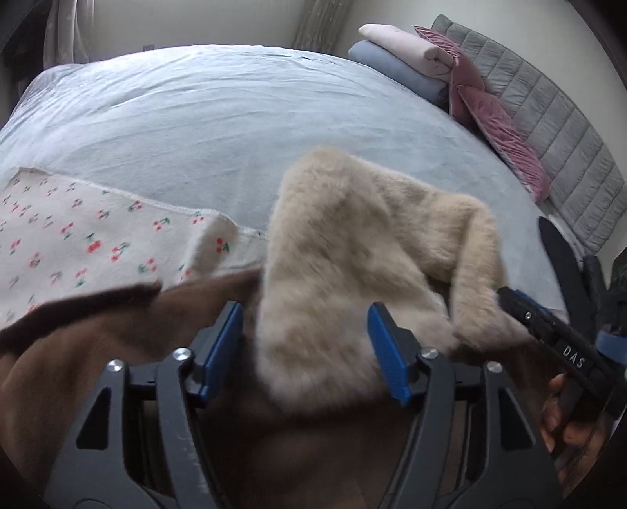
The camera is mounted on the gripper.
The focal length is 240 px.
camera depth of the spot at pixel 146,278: 12.4 cm
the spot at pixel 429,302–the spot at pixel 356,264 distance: 5.6 cm
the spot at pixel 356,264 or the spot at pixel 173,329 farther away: the spot at pixel 356,264
